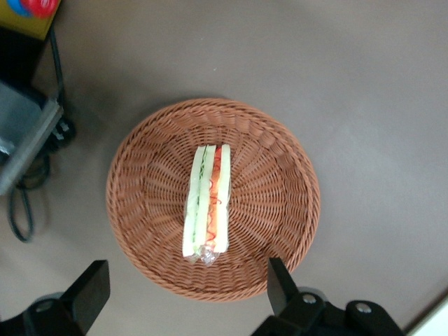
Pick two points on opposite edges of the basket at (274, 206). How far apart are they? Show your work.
Real span ~ 29.2 cm
Opposite edges: (129, 259), (295, 139)
Span in pixels = sqrt((295 - 129)**2 + (259 - 139)**2) = 205 px
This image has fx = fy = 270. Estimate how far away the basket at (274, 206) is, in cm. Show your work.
Depth = focal length * real span / span in pixels = 270 * 29.2 / 205 = 38.5 cm
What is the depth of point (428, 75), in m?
0.363
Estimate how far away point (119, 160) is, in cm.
36.3
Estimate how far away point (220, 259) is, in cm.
43.4
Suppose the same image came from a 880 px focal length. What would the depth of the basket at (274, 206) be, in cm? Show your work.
Depth = focal length * real span / span in pixels = 880 * 29.2 / 205 = 125.3 cm
